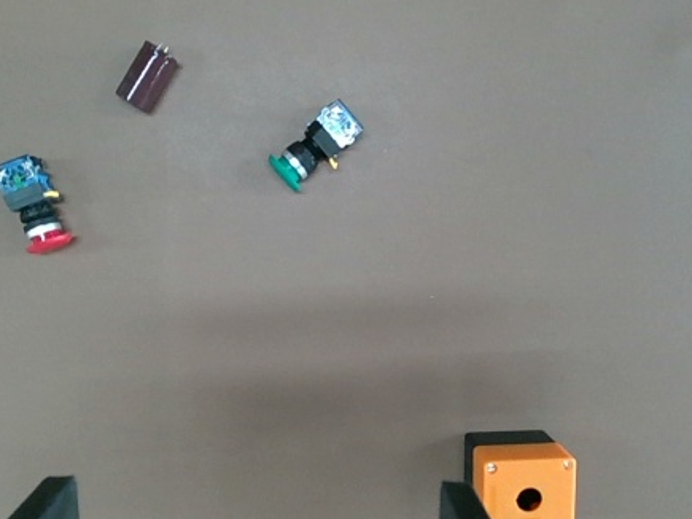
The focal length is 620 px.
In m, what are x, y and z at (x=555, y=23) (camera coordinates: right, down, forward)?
(0.177, -0.200, 0.535)

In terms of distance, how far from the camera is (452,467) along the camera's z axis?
0.577 metres

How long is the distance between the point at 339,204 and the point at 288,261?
0.220 ft

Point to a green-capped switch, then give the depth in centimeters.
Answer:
[312, 150], 51.4 centimeters

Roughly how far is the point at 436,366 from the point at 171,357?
241 mm

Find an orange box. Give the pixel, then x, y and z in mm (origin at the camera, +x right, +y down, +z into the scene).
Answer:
(520, 486), at (145, 189, 518)

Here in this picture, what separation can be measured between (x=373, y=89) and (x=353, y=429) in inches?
11.92

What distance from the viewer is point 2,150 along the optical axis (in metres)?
0.515

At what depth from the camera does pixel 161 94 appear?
51.8 cm

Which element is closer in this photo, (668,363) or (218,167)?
(218,167)

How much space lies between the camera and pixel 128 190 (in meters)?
0.526

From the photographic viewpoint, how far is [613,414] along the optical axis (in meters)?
0.581

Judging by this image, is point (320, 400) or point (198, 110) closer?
point (198, 110)

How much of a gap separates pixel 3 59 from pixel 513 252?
47.1cm

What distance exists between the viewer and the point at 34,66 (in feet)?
1.668

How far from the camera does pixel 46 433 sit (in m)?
0.546

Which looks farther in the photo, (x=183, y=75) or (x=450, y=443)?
(x=450, y=443)

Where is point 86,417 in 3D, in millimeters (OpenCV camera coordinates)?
(-238, 145, 546)

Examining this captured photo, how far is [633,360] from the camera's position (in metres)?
0.576
